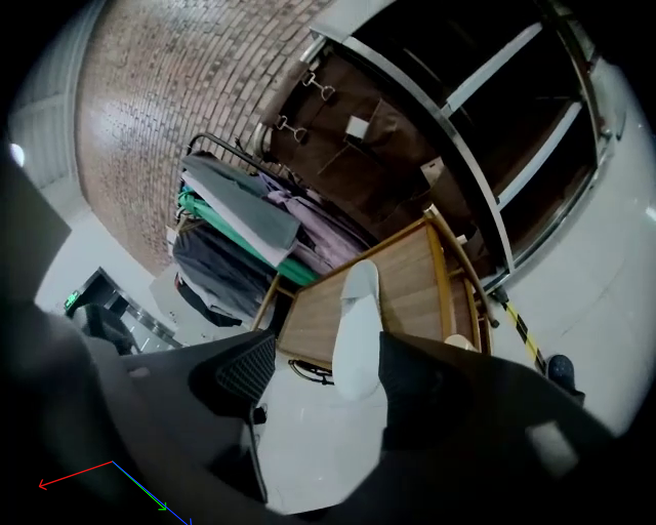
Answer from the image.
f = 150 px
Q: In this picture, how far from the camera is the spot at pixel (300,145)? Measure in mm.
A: Roughly 300 mm from the viewpoint.
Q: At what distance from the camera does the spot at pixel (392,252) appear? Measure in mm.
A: 338 mm or so.
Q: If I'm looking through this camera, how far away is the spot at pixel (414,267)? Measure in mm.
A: Estimated at 261 mm.
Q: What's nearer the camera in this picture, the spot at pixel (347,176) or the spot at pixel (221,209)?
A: The spot at pixel (347,176) is closer to the camera.
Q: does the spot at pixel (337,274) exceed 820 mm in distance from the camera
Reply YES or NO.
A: NO
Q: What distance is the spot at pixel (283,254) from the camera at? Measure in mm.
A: 523 mm or so.
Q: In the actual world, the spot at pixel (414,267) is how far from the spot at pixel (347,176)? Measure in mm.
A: Close to 231 mm.
